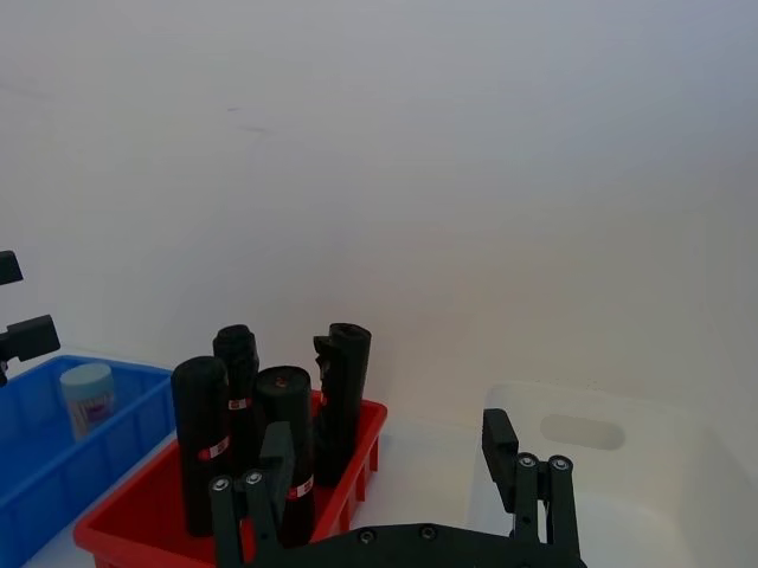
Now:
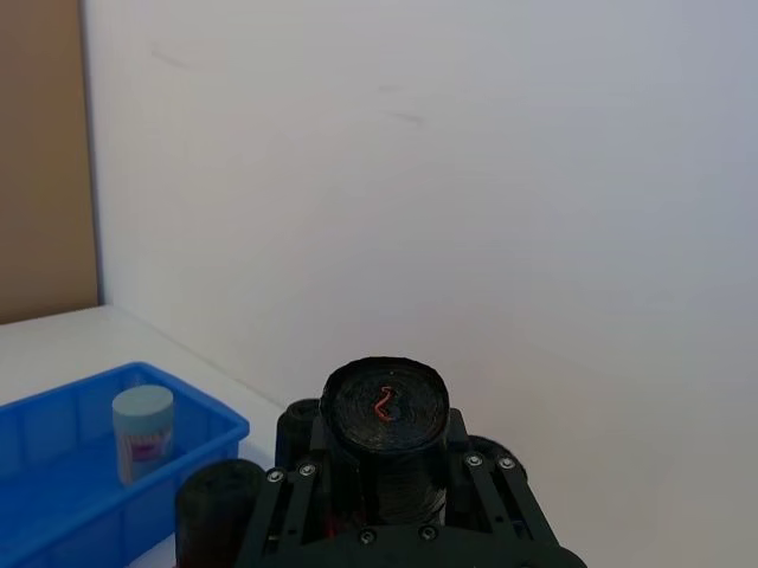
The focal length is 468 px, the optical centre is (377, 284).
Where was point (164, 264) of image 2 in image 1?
[46, 278]
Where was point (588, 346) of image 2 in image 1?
[397, 263]
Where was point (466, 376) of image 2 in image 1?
[328, 303]
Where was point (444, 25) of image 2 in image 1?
[269, 65]
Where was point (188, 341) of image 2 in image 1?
[87, 341]
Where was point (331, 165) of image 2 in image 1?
[199, 170]
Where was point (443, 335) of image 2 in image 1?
[308, 279]
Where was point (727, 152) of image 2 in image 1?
[443, 137]
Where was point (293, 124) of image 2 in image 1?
[161, 142]
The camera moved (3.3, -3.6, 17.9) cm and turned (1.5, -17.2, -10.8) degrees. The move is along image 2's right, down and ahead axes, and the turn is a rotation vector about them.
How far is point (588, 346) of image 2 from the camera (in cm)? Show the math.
Match in image 1: (397, 263)
Lens distortion: small
Corrected for the turn = (397, 263) rotated by (-1.5, 17.2, 10.8) degrees = (546, 293)
Parallax in y = 293 - 346 = -53 px
Pixels from centre = 293 - 284 = 9 px
Depth = (focal length * move down - pixels from centre * move ahead) / parallax = (468 * (-3.6) - 9 * 17.9) / (-53) = (-1684.8 - 161.1) / (-53) = -1845.9 / (-53) = 34.8 cm
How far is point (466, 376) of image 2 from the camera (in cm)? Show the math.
Match in image 1: (328, 303)
Lens distortion: small
Corrected for the turn = (328, 303) rotated by (-1.5, 17.2, 10.8) degrees = (465, 319)
Parallax in y = 319 - 376 = -57 px
Pixels from centre = 319 - 284 = 35 px
Depth = (focal length * move down - pixels from centre * move ahead) / parallax = (468 * (-3.6) - 35 * 17.9) / (-57) = (-1684.8 - 626.5) / (-57) = -2311.3 / (-57) = 40.5 cm
